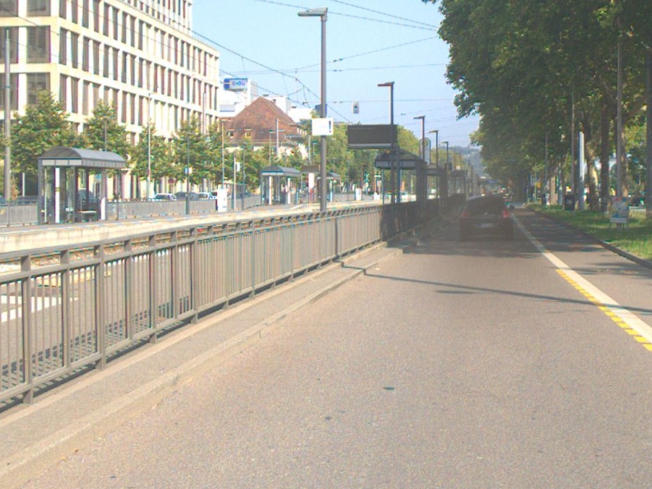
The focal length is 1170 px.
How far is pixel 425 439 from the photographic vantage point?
289 inches

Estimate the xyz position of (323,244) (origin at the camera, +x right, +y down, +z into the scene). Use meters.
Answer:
(-0.03, -0.01, 20.71)

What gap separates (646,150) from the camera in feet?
167

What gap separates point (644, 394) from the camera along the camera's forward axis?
9.41 meters

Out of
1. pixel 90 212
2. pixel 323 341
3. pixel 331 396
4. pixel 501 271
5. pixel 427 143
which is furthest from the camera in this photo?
pixel 427 143

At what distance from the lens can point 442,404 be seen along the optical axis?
341 inches

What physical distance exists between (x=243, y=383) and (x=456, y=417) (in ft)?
6.22

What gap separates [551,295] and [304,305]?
5467 millimetres

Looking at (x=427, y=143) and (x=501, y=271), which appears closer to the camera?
(x=501, y=271)

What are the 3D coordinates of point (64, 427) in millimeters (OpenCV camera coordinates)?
(-1548, 1028, 7009)

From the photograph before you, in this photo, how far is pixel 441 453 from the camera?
701 centimetres

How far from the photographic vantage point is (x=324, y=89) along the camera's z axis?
22.0 m

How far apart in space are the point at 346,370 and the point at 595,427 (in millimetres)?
2883

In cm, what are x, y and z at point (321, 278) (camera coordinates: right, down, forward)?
(-7, 53, 1919)

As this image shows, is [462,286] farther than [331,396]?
Yes

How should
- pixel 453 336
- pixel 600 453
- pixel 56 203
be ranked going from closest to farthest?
pixel 600 453, pixel 453 336, pixel 56 203

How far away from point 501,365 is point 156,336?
311cm

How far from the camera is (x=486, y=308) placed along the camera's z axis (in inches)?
625

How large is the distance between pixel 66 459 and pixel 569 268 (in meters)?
19.6

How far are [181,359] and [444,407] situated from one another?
253cm

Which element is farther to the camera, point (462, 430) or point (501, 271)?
point (501, 271)

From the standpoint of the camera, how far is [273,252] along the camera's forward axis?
1603cm

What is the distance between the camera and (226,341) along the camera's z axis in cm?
1111
